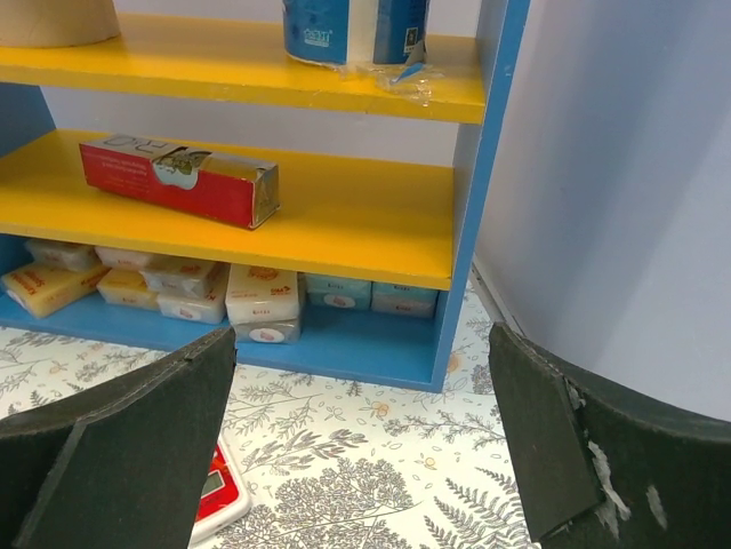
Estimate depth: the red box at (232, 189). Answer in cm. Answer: 37.4 cm
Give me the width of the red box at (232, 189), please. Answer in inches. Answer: 2.2 in
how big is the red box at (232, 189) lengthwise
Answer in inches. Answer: 7.4 in
